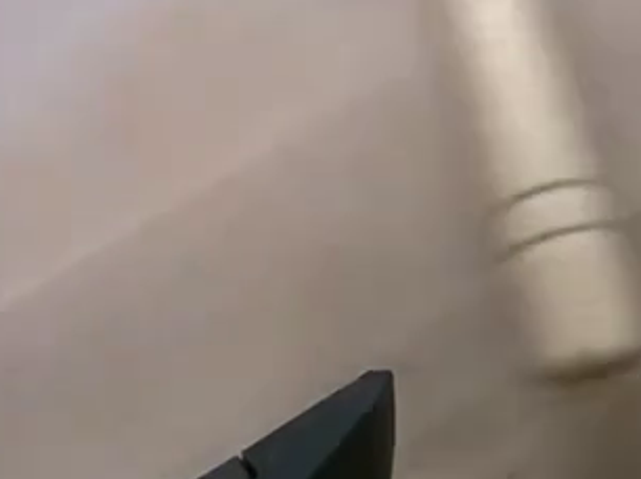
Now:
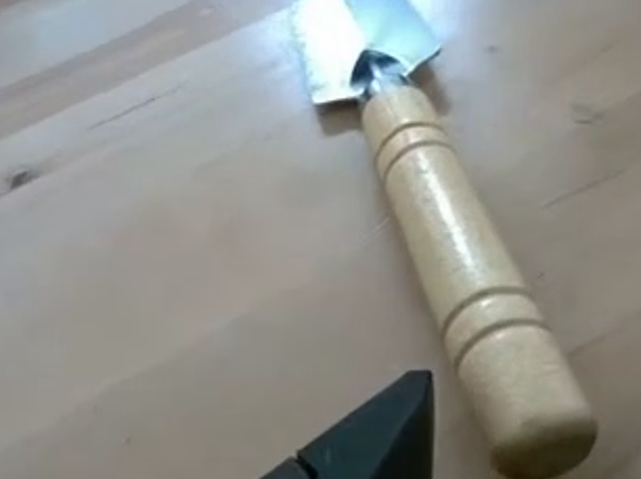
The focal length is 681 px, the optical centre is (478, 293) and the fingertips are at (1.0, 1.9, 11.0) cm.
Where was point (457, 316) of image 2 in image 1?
[509, 209]
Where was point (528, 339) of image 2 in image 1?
[586, 254]
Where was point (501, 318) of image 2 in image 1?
[558, 224]
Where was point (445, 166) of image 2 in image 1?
out of view
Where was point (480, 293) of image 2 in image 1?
[538, 188]
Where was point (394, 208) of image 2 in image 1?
[453, 33]
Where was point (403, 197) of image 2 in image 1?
[461, 26]
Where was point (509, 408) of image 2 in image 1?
[553, 328]
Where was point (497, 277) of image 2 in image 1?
[563, 164]
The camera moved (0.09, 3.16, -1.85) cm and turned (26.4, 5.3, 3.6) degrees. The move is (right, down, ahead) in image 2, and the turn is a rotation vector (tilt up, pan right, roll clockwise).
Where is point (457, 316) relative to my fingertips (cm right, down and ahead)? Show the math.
Match in image 1: (509, 209)
Lens distortion: small
Without the rotation = (509, 209) rotated by (-26.4, -5.3, -3.6) degrees = (450, 533)
Shift in y = 533 − 316 = 217 px
Pixels from centre = 533 − 293 = 240 px
Depth = (focal length × move down − pixels from centre × move ahead) / shift = (681 × 3.16 − 240 × (-1.85)) / 217 = (2151.96 − (-444)) / 217 = 2595.96 / 217 = 12.0 cm
Right of the camera = (x − centre x) × depth / focal length = (457 − 478) × 12.0 / 681 = -0.4 cm
Down from the camera = (y − centre y) × depth / focal length = (316 − 293) × 12.0 / 681 = 0.4 cm
Offset = (right, down, depth) − fingertips = (-0.4, 0.4, 12.0) − (1.0, 1.9, 11.0) = (-1.4, -1.5, 1.0) cm
Is that point where the fingertips would close? maybe
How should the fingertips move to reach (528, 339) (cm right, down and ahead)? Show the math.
Match in image 1: (586, 254)
Lens distortion: small
Without the rotation = (586, 254) rotated by (-26.4, -5.3, -3.6) degrees = (535, 577)
Shift in y = 577 − 339 = 238 px
Pixels from centre = 577 − 293 = 284 px
Depth = (focal length × move down − pixels from centre × move ahead) / shift = (681 × 3.16 − 284 × (-1.85)) / 238 = (2151.96 − (-525.4)) / 238 = 2677.36 / 238 = 11.2 cm
Right of the camera = (x − centre x) × depth / focal length = (528 − 478) × 11.2 / 681 = 0.8 cm
Down from the camera = (y − centre y) × depth / focal length = (339 − 293) × 11.2 / 681 = 0.8 cm
Offset = (right, down, depth) − fingertips = (0.8, 0.8, 11.2) − (1.0, 1.9, 11.0) = (-0.2, -1.1, 0.2) cm
Is that point where the fingertips would close? maybe
